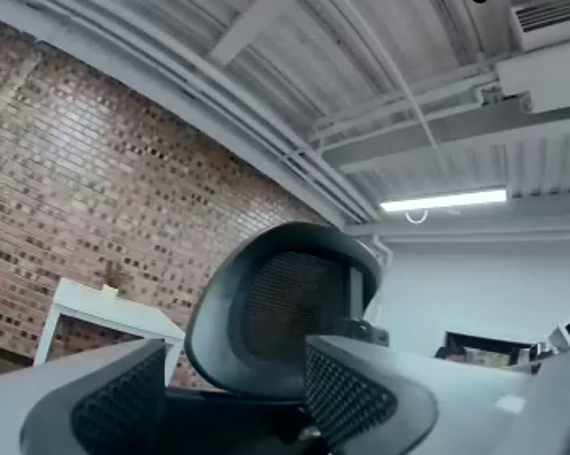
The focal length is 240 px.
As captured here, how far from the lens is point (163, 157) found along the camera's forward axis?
1.956m

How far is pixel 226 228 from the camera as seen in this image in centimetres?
234.7

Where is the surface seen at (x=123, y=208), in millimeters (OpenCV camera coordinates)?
(-1293, -161, 1678)

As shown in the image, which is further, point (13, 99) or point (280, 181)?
point (280, 181)

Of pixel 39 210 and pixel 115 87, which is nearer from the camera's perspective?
pixel 39 210

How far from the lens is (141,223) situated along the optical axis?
1.773 metres

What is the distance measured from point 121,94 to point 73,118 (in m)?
0.506

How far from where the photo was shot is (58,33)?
119.9cm

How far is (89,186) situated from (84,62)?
1.217 m

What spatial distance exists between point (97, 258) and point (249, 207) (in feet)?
5.134

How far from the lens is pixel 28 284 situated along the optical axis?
109.6 cm

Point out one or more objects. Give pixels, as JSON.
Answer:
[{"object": "desk", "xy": [94, 304]}]

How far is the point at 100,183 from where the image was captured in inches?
61.17

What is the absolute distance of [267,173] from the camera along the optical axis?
2.680 metres

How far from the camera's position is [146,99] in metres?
1.854

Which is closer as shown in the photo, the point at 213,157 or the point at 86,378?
the point at 86,378

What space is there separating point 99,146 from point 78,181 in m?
0.359

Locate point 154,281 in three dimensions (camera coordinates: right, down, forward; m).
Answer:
(-1.078, 0.467, 1.809)
